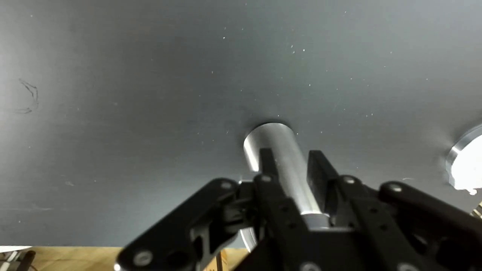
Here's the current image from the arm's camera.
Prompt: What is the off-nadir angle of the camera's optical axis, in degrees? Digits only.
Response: 35

